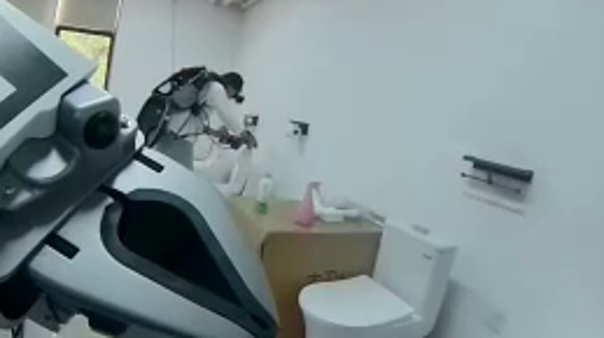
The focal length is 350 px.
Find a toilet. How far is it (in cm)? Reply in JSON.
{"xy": [364, 325], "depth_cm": 130.0}
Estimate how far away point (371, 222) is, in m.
1.875
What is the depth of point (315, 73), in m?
2.752
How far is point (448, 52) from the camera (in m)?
1.671
